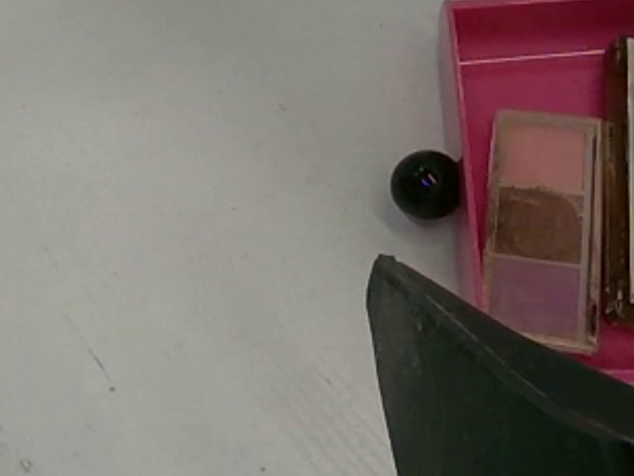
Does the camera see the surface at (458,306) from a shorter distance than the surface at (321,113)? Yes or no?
yes

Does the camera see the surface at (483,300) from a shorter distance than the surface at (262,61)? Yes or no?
yes

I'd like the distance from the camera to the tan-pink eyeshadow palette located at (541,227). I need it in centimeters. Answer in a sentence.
I'd estimate 35.9 cm.

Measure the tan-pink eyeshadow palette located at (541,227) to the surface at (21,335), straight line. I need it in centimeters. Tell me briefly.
About 23.0 cm.

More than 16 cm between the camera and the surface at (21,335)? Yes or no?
yes

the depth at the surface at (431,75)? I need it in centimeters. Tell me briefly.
Somewhere near 40.4 cm.

